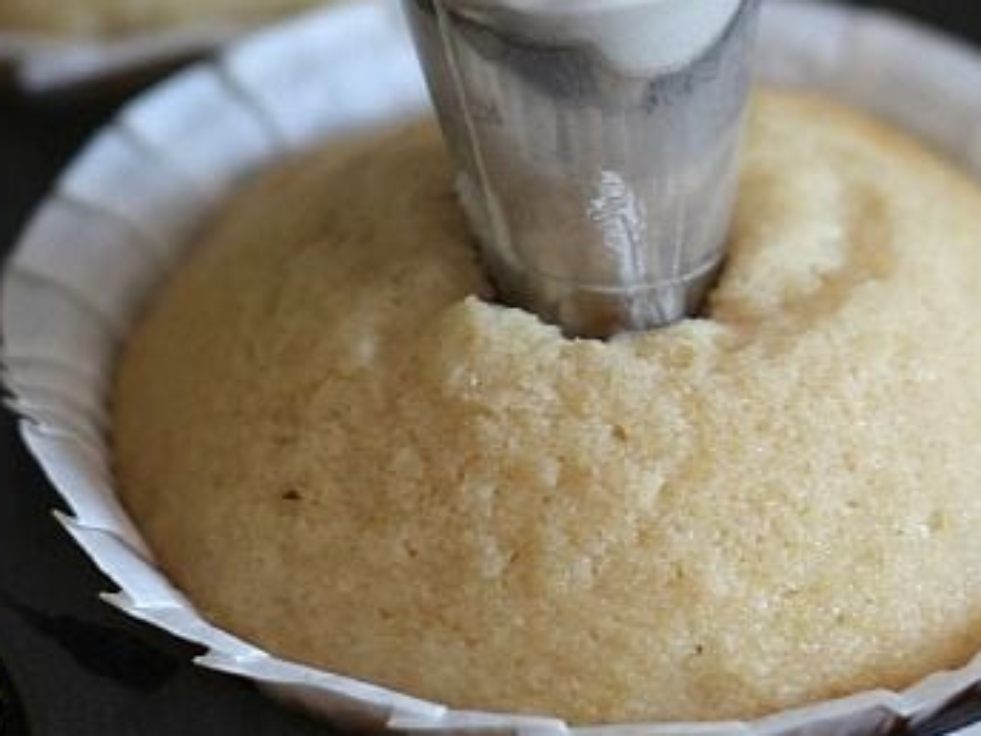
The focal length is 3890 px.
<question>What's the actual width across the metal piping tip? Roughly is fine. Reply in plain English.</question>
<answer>Measured across, the metal piping tip comes to 2 centimeters.</answer>
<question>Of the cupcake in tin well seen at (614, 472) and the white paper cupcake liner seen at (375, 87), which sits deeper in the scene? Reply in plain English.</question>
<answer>Of the two, the cupcake in tin well seen at (614, 472) and the white paper cupcake liner seen at (375, 87), the farther is the white paper cupcake liner.</answer>
